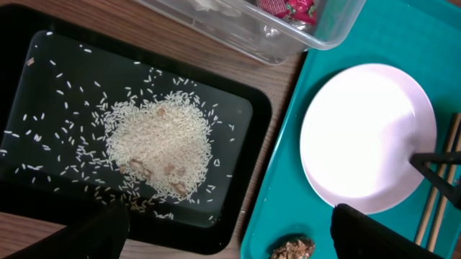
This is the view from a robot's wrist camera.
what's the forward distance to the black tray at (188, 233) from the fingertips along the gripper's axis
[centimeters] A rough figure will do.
12 cm
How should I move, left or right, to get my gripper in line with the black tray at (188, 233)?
left
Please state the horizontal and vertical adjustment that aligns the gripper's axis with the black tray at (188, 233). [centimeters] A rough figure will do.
left by 5 cm; down by 16 cm
